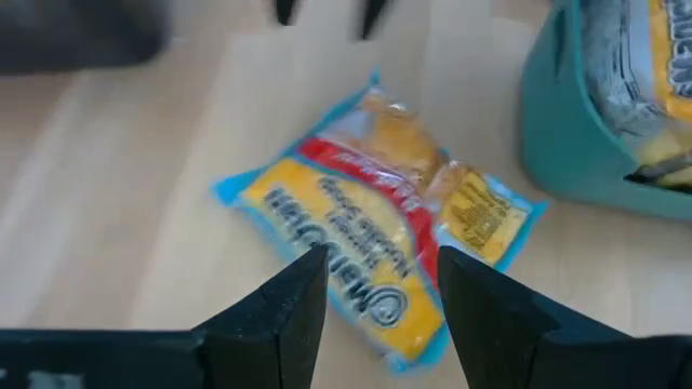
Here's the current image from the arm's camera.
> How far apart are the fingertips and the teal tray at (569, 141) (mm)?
The separation between the fingertips and the teal tray at (569, 141) measures 133 mm.
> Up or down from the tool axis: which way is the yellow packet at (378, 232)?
For pointing at the yellow packet at (378, 232), the required vertical shift in the gripper frame is down.
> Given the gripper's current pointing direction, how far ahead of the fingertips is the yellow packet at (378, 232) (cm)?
Along the gripper's pointing direction, the yellow packet at (378, 232) lies ahead of the fingertips by 7.2 cm.
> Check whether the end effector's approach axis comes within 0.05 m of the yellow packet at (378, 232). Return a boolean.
True
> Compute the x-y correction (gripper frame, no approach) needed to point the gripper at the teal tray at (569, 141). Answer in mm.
The in-plane displacement from the gripper axis to the teal tray at (569, 141) amounts to 103 mm to the right and 22 mm up.
